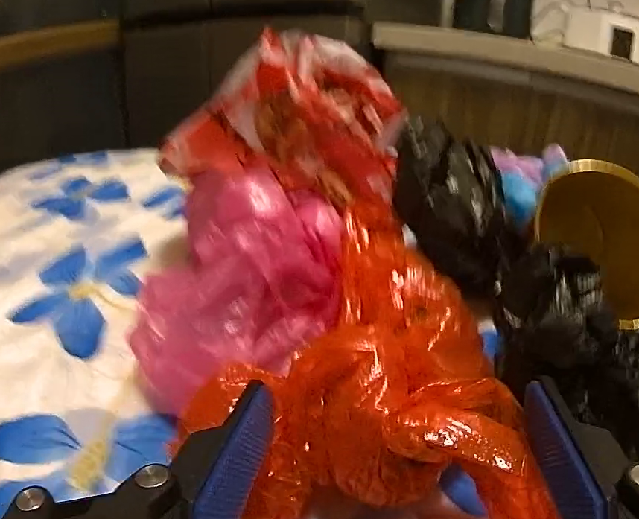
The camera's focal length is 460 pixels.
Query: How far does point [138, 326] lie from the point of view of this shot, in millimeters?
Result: 165 mm
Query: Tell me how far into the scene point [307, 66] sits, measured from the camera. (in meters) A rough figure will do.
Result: 0.25 m
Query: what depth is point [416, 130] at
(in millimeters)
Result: 206 mm
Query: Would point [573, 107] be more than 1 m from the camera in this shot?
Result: no
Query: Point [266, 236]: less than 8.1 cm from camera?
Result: no
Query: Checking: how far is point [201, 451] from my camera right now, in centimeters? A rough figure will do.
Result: 8 cm
